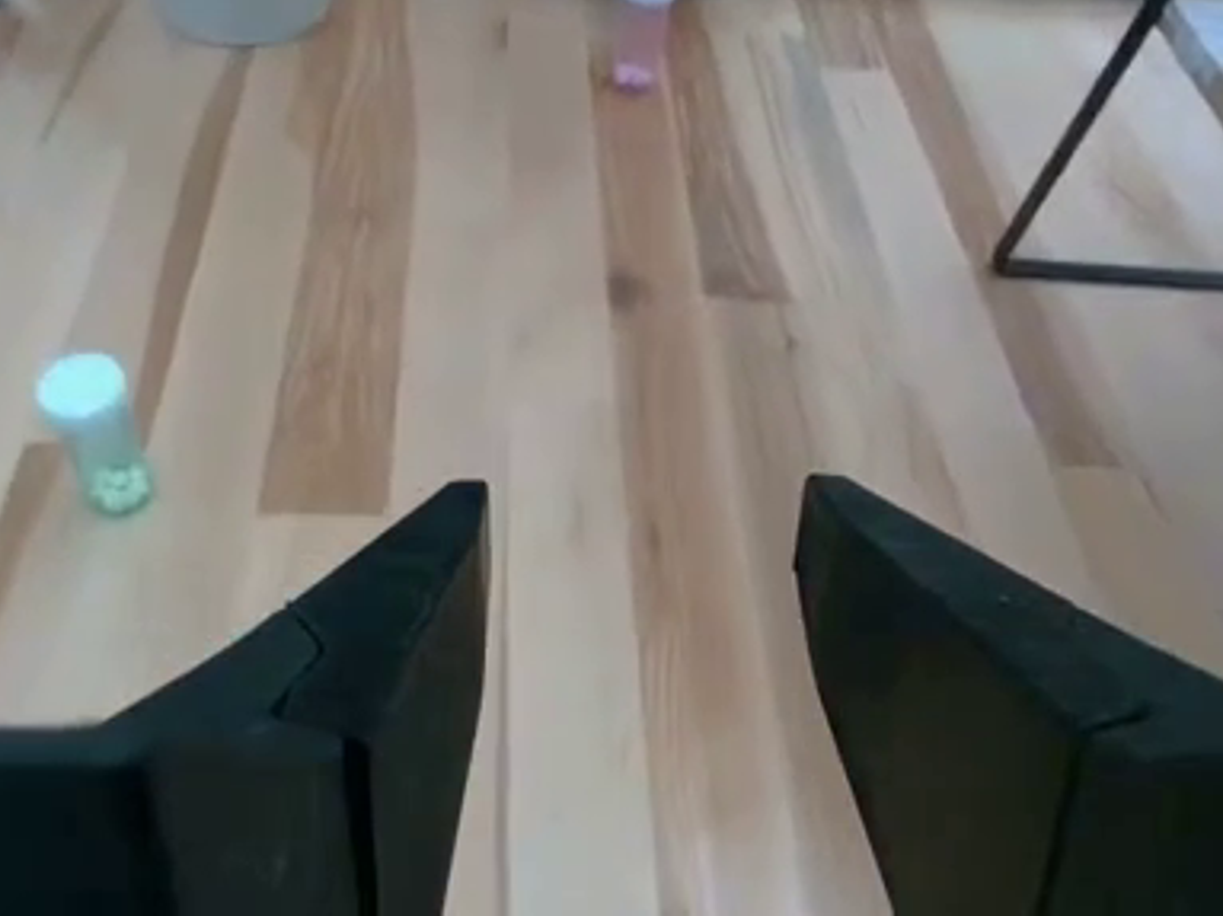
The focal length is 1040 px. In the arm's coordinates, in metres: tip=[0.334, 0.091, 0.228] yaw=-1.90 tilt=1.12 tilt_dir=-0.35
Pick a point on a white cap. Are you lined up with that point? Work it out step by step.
White cap: pixel (78, 394)
Spot straight below the gripper: below the image
Error right in the image ≈ -0.148 m
Error up in the image ≈ 0.147 m
Image right, in the arm's axes = (cos(yaw), sin(yaw)) = (cos(-1.90), sin(-1.90)) = (-0.323, -0.946)
Image up, in the arm's axes = (-sin(yaw), cos(yaw)) = (0.946, -0.323)
Move = error right · image right + error up · image up = -0.148 · (-0.323, -0.946) + 0.147 · (0.946, -0.323) = (0.187, 0.093) m
Goal = tip + move = (0.334, 0.091) + (0.187, 0.093) = (0.521, 0.184) m
Distance to move = √(0.187² + 0.093²) = 0.209 m
Lined up (within 0.02 m)? 0.209 ≥ 0.02, so no
